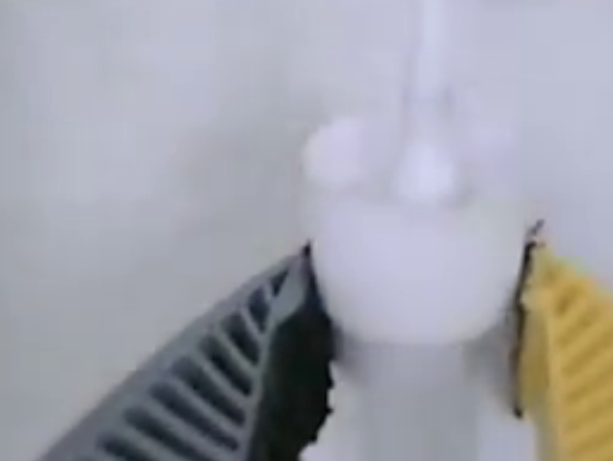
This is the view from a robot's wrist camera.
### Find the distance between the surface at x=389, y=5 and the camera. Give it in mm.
151 mm

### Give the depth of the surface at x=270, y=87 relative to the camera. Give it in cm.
16.0 cm

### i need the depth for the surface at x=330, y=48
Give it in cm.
15.6 cm

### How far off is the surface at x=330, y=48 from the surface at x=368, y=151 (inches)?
1.8 in

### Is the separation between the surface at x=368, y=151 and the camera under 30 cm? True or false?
True

